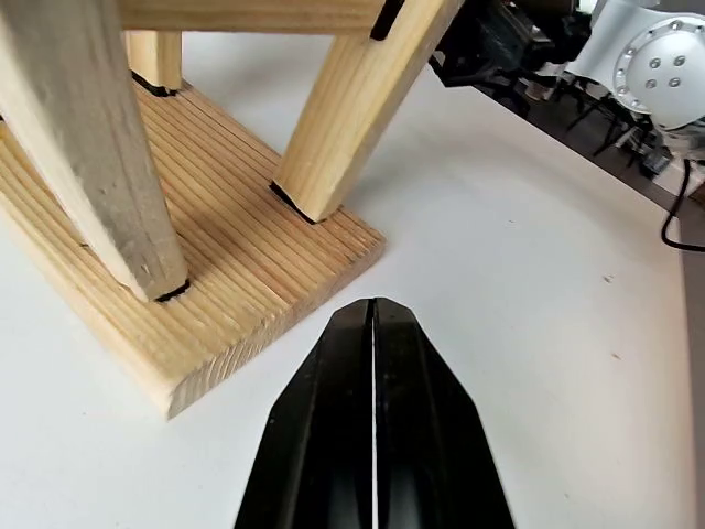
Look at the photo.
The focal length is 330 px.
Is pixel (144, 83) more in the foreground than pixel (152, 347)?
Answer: No
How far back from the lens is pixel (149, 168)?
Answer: 4.2 in
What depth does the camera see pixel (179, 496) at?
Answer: 5.1 in
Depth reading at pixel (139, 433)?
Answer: 5.4 in
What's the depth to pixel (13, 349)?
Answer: 5.5 in
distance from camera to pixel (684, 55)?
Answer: 7.7 in
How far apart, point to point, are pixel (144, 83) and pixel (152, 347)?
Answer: 8.1 in
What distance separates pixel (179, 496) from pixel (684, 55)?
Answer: 13.8 in
